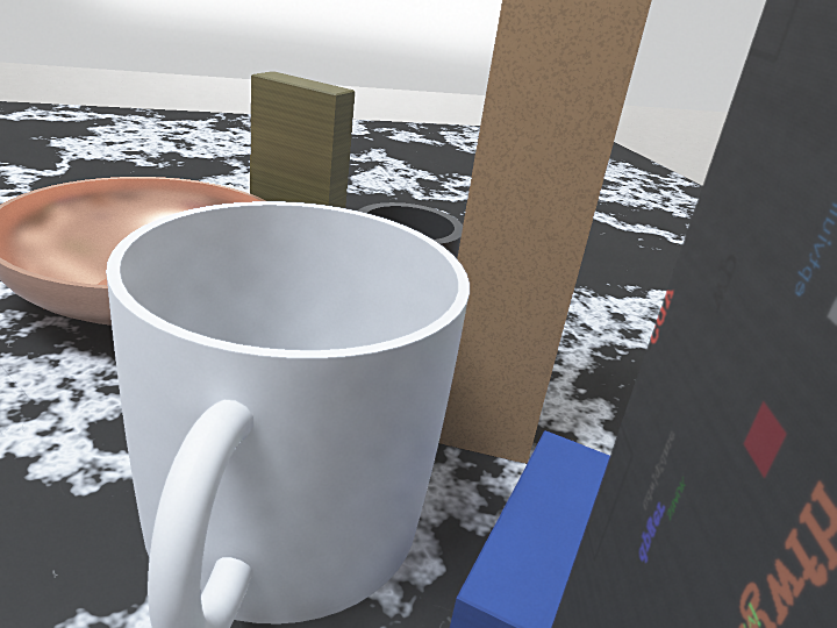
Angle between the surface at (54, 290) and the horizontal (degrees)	84
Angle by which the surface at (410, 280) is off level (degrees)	90
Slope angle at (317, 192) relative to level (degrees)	90
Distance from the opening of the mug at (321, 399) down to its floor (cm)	8.6
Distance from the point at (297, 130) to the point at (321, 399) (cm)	24.8
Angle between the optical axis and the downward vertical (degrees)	62
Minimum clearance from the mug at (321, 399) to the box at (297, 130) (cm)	14.2
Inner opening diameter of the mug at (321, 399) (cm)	8.9
